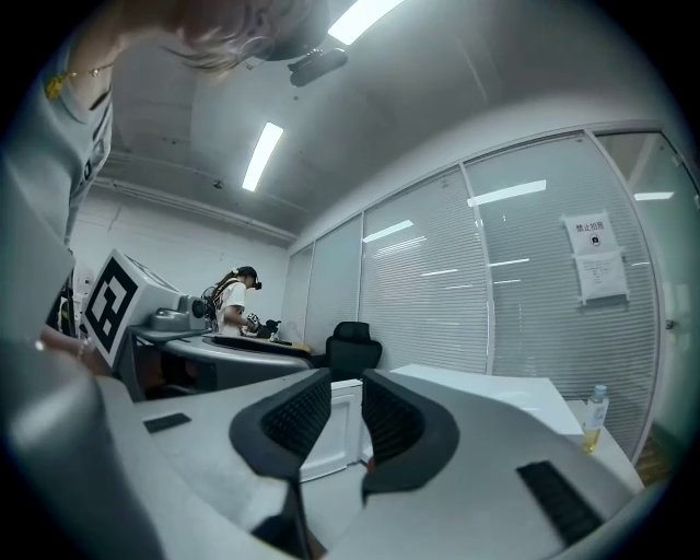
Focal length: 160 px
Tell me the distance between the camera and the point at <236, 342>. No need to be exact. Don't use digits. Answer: fourteen centimetres
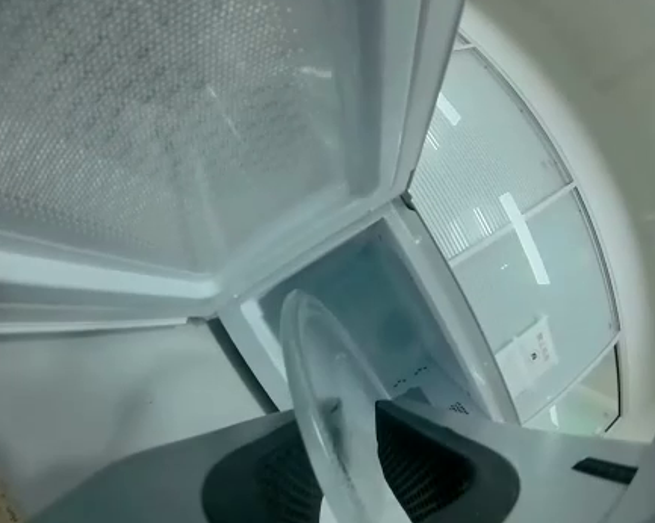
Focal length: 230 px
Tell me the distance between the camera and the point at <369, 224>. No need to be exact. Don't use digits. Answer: twenty-three centimetres
